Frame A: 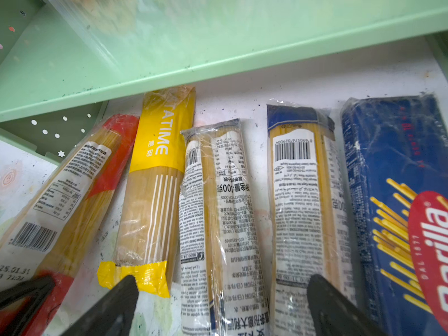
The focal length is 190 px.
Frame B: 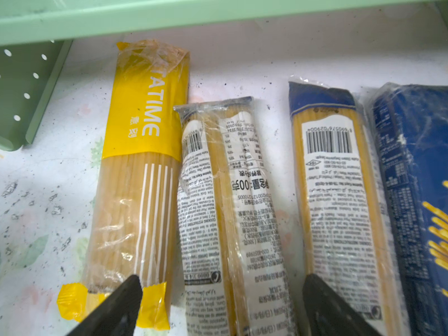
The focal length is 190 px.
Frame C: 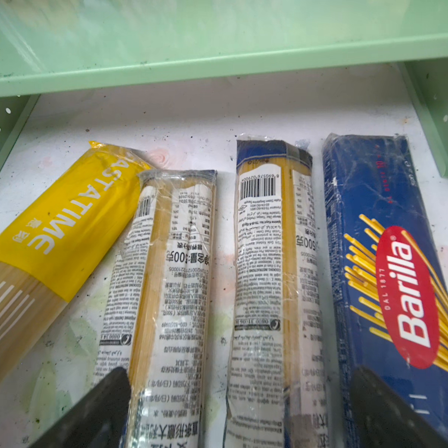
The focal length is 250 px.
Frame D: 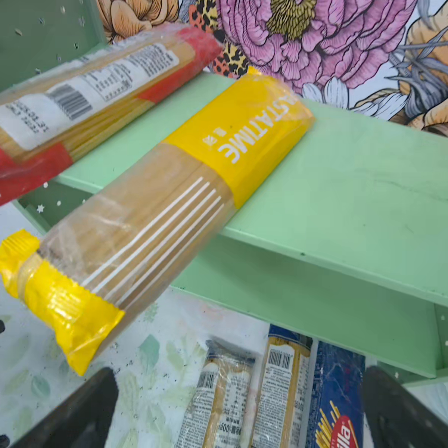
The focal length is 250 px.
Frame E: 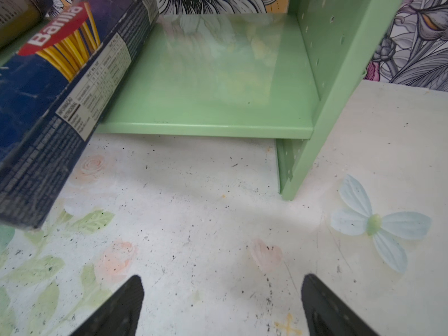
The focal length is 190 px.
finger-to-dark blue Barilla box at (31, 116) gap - 0.134 metres
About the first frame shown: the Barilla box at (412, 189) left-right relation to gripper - Right
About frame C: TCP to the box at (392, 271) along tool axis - 0.074 metres
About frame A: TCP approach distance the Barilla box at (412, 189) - 0.055 metres
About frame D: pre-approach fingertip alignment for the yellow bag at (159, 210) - 0.044 metres to the left, 0.036 metres up
